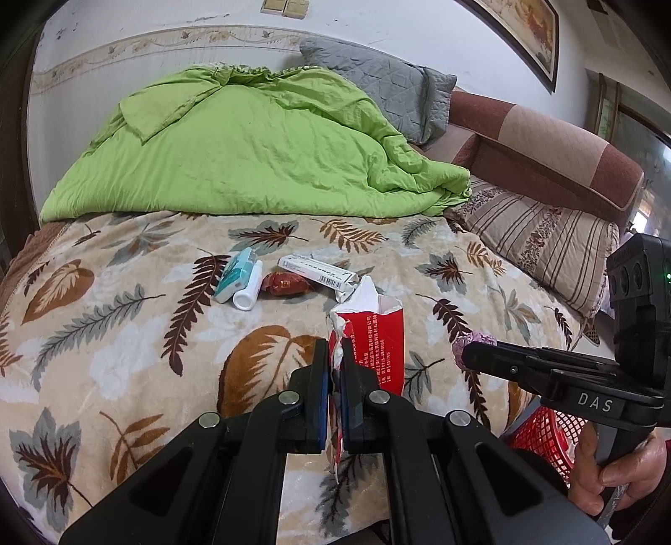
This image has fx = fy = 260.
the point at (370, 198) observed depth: 67.0 cm
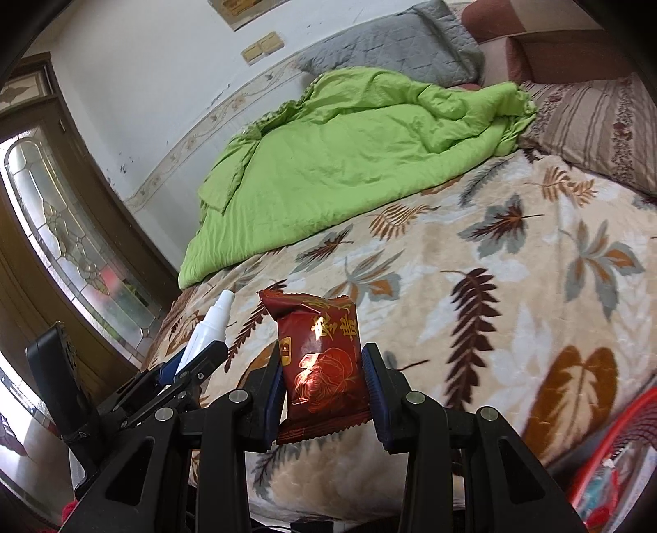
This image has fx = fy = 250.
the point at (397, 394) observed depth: 7.6 cm
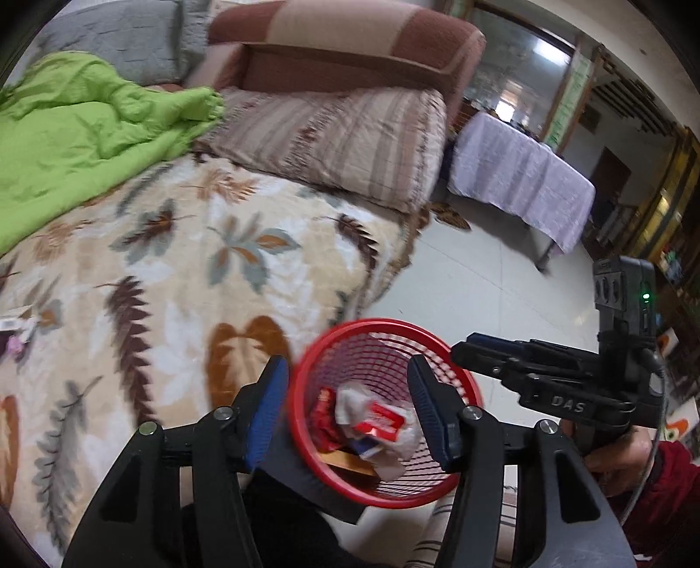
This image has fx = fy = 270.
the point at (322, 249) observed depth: 39.0 cm
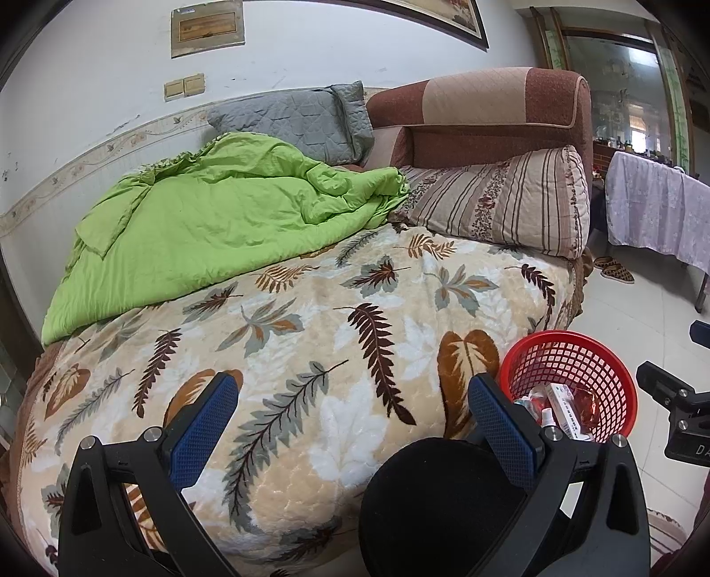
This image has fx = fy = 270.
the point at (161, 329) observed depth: 47.3 cm
